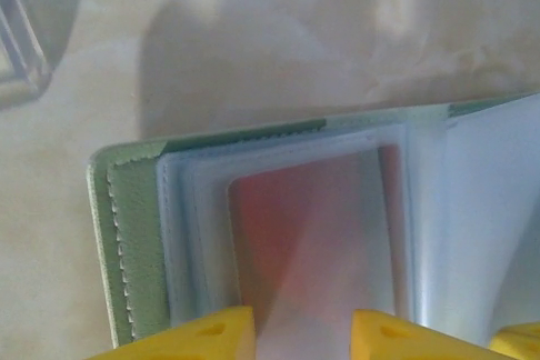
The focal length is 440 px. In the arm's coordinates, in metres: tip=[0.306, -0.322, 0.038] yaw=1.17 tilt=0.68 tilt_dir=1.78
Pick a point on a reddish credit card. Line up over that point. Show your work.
Reddish credit card: at (307, 222)
Spot straight below the gripper: (278, 312)
Error right in the image ≈ 0.008 m
Error up in the image ≈ 0.021 m
Image right, in the arm's axes = (cos(yaw), sin(yaw)) = (cos(1.17), sin(1.17)) = (0.390, 0.921)
Image up, in the arm's axes = (-sin(yaw), cos(yaw)) = (-0.921, 0.390)
Move = error right * image right + error up * image up = 0.008 * (0.390, 0.921) + 0.021 * (-0.921, 0.390) = (-0.016, 0.016) m
Target = tip + move = (0.306, -0.322) + (-0.016, 0.016) = (0.290, -0.306) m
Distance to move = sqrt((-0.016)^2 + 0.016^2) = 0.023 m
Lined up before moving (within 0.02 m)? 0.023 >= 0.02, so no
